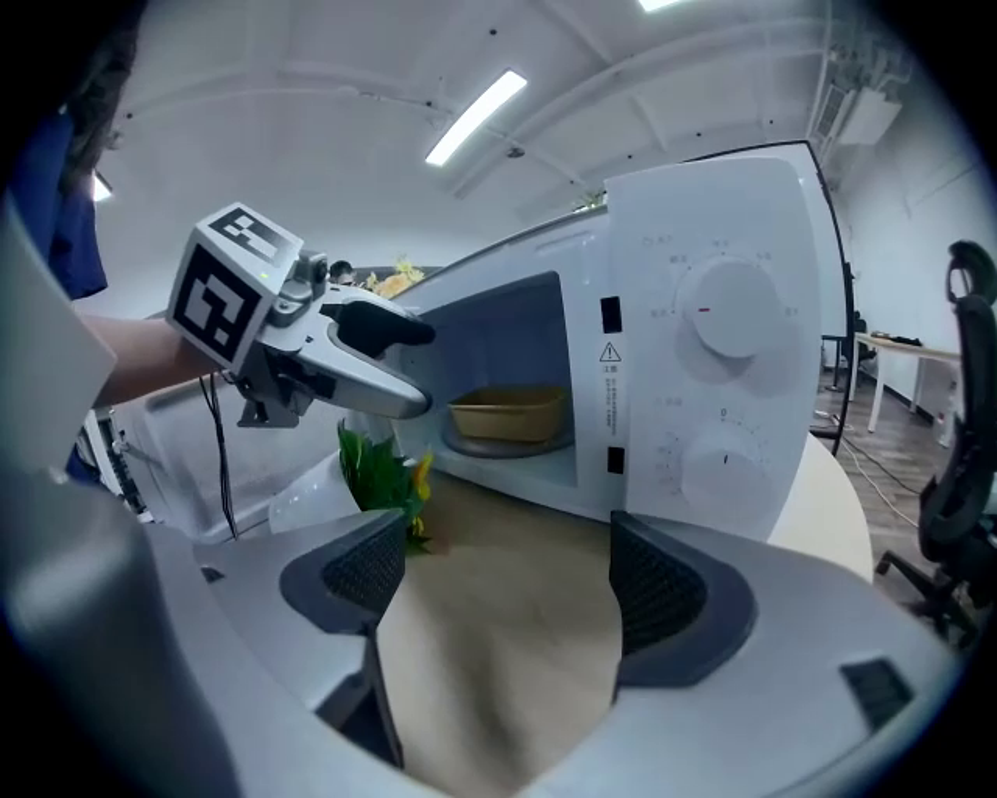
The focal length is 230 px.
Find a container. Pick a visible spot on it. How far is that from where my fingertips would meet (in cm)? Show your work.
Where the fingertips would meet: at (487, 506), depth ≈ 10.7 cm
Container: at (527, 413), depth ≈ 27.5 cm
Ahead = object depth - fingertip depth = 27.5 - 10.7 = 16.8 cm
Right of the fingertips ≈ 3.6 cm
Down from the fingertips ≈ -3.2 cm
Distance = √(ahead² + right² + down²) = √(16.8² + 3.6² + (-3.2)²) = 17.5 cm
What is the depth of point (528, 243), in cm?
15.3
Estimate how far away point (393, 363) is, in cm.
34.4
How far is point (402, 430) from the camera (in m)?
0.35
